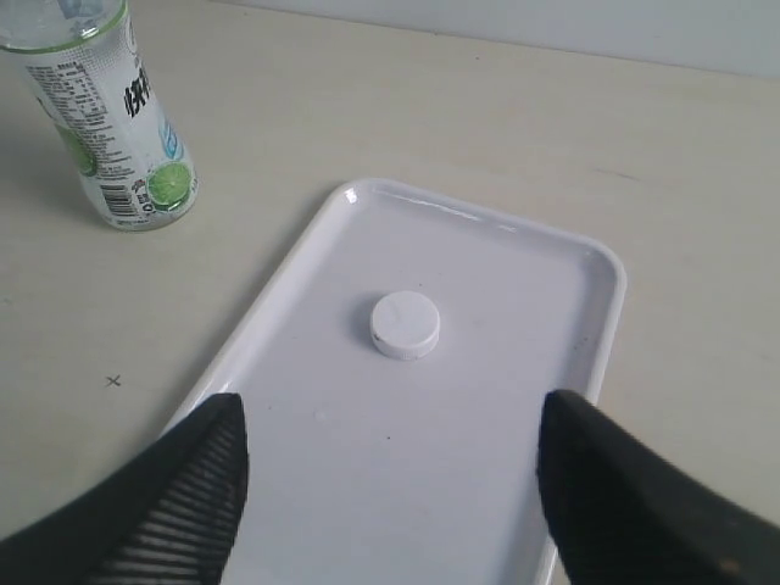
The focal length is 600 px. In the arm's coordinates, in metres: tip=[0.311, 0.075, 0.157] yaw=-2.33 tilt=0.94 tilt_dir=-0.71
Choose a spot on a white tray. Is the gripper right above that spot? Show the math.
White tray: pixel (394, 478)
Going straight down, the gripper lands at: (411, 568)
Gap right in the image ≈ -0.007 m
Gap up in the image ≈ 0.040 m
Image right, in the arm's axes = (cos(yaw), sin(yaw)) = (cos(-2.33), sin(-2.33)) = (-0.688, -0.725)
Image up, in the arm's axes = (-sin(yaw), cos(yaw)) = (0.725, -0.688)
Move = gap right · image right + gap up · image up = -0.007 · (-0.688, -0.725) + 0.040 · (0.725, -0.688) = (0.034, -0.022) m
Target = tip + move = (0.311, 0.075) + (0.034, -0.022) = (0.345, 0.053) m
Length of the move = √(0.034² + (-0.022)²) = 0.040 m
Lined up (within 0.02 m)? 0.040 ≥ 0.02, so no
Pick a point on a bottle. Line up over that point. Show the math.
Bottle: pixel (74, 49)
Going straight down, the gripper lands at: (411, 568)
Gap right in the image ≈ -0.162 m
Gap up in the image ≈ 0.221 m
Image right, in the arm's axes = (cos(yaw), sin(yaw)) = (cos(-2.33), sin(-2.33)) = (-0.688, -0.725)
Image up, in the arm's axes = (-sin(yaw), cos(yaw)) = (0.725, -0.688)
Move = gap right · image right + gap up · image up = -0.162 · (-0.688, -0.725) + 0.221 · (0.725, -0.688) = (0.272, -0.035) m
Target = tip + move = (0.311, 0.075) + (0.272, -0.035) = (0.583, 0.040) m
Length of the move = √(0.272² + (-0.035)²) = 0.274 m
Lined up before the move (within 0.02 m)? 0.274 ≥ 0.02, so no
